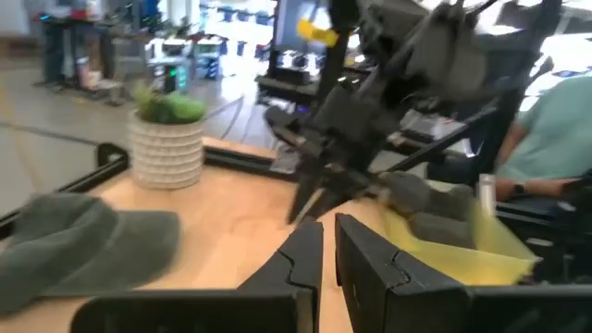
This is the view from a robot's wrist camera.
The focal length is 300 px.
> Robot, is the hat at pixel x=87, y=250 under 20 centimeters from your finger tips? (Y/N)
N.
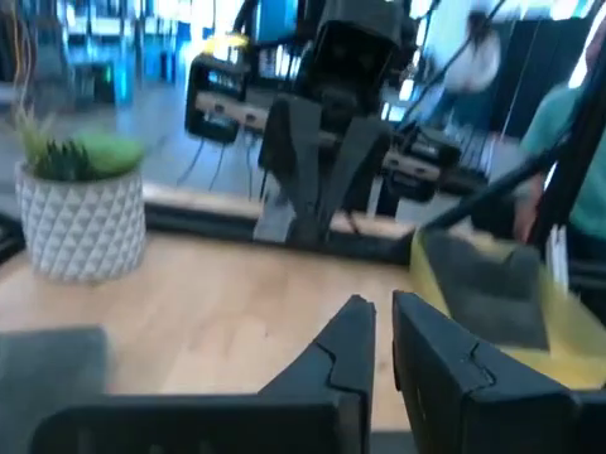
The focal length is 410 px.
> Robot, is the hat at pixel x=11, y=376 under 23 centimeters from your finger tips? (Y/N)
N.
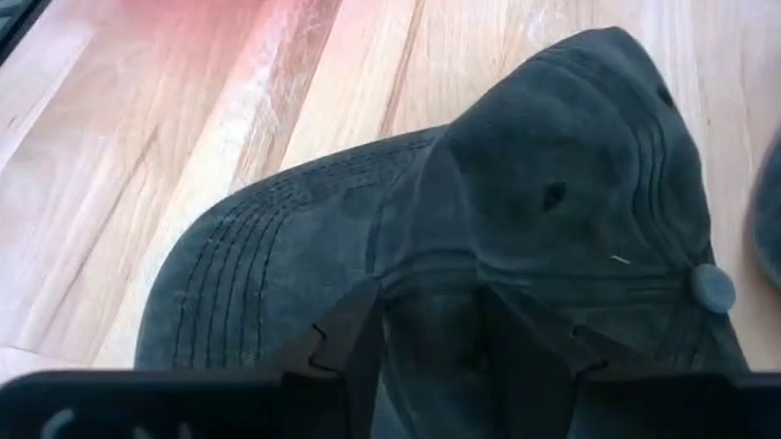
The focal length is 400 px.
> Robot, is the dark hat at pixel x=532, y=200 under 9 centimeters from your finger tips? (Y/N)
Y.
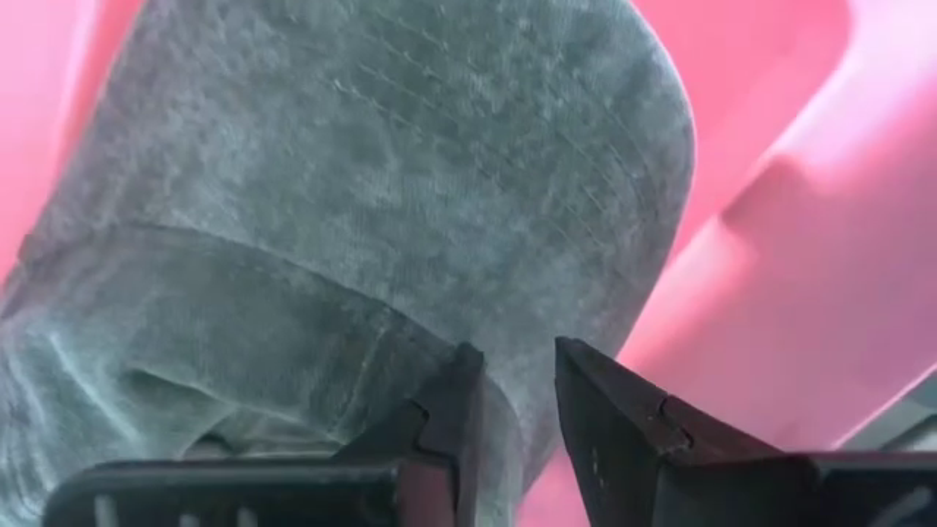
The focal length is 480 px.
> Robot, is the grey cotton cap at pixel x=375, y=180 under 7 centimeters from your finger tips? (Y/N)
Y.
